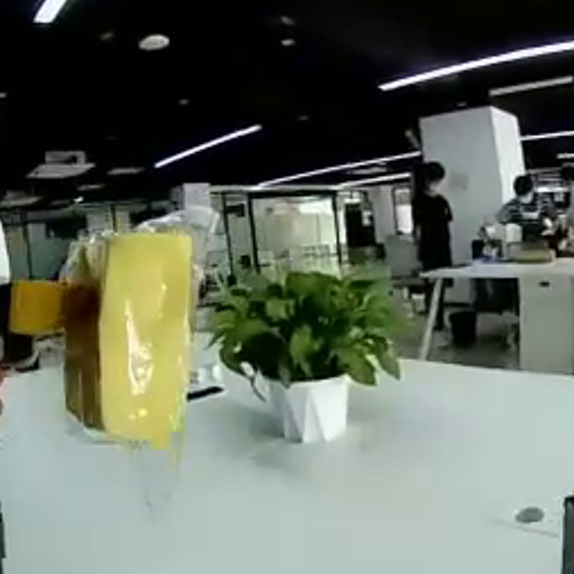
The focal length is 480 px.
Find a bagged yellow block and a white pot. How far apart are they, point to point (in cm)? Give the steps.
Bagged yellow block: at (132, 335), depth ≈ 18.3 cm
White pot: at (317, 412), depth ≈ 85.1 cm
Gap in the image plane ≈ 22.9 cm
Depth gap = 85.1 − 18.3 = 66.8 cm
Distance = √(gap in the image plane² + depth gap²) = √(22.9² + 66.8²) = 70.6 cm
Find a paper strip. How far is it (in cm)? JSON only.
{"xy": [534, 516], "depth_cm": 53.3}
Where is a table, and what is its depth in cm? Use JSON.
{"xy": [459, 552], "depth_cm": 49.7}
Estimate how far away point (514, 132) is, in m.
5.17
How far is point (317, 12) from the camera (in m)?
3.01
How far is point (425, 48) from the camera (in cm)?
357.0
